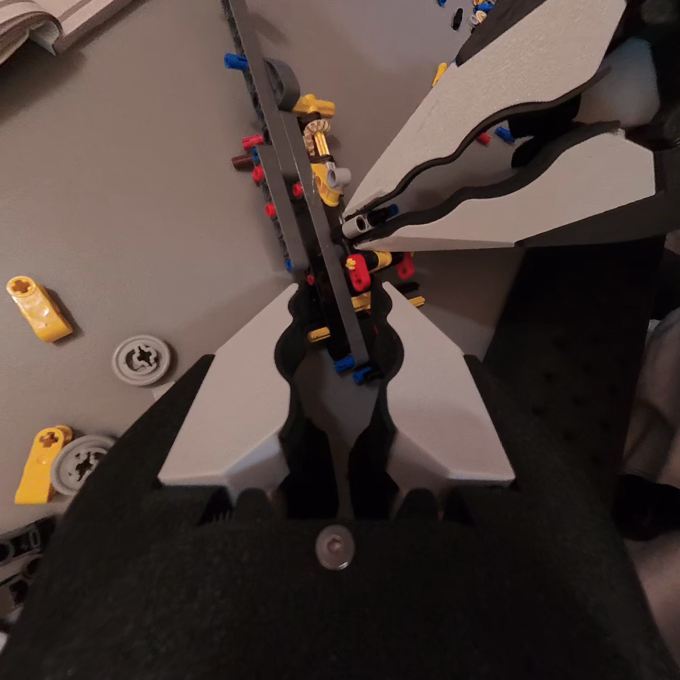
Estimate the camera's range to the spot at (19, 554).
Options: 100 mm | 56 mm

100 mm

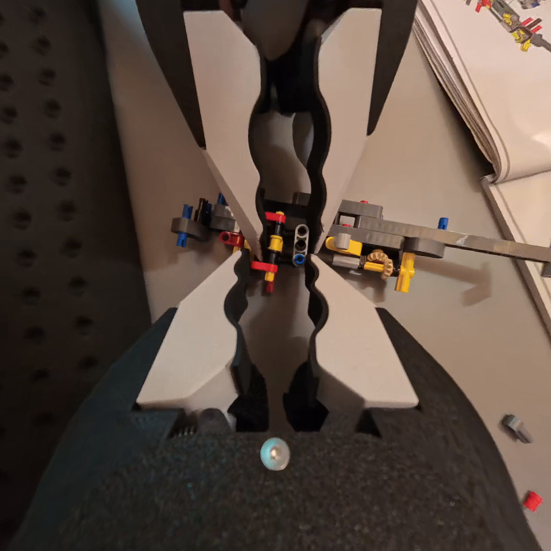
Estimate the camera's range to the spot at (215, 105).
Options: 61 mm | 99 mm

99 mm

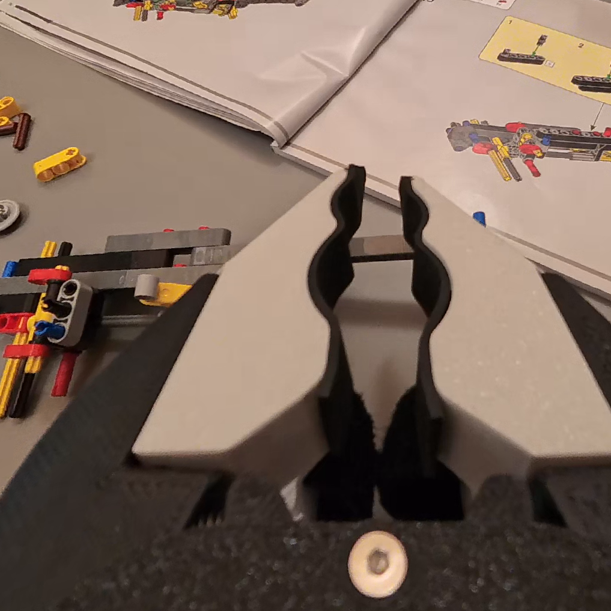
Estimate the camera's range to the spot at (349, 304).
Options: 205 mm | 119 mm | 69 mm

205 mm

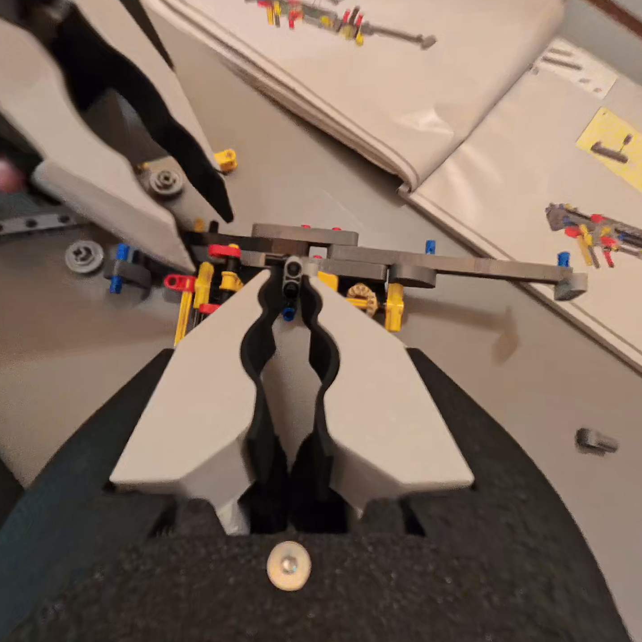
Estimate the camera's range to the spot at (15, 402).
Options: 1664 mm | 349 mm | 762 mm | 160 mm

160 mm

